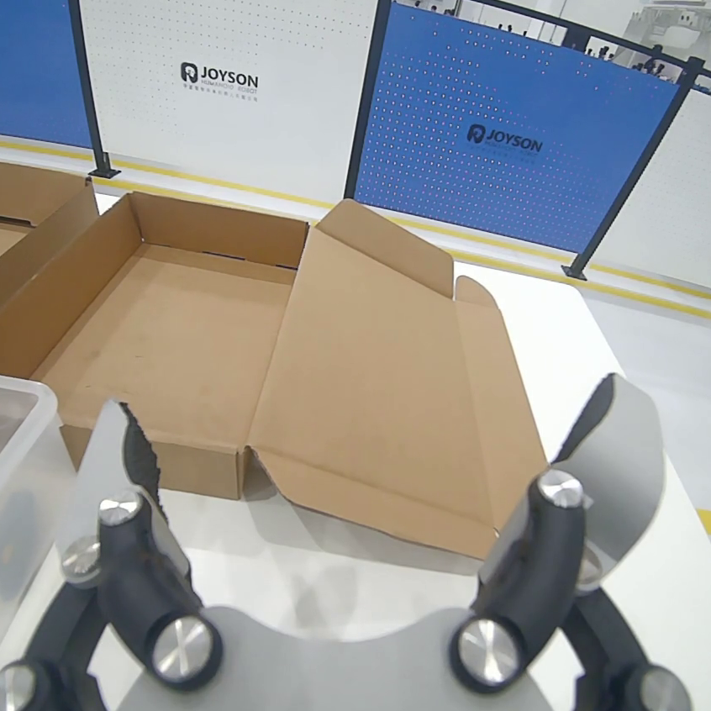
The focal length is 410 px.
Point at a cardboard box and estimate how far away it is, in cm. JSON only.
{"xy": [331, 355], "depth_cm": 34.3}
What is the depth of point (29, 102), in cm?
218.3
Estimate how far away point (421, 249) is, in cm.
50.2
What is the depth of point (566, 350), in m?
0.50
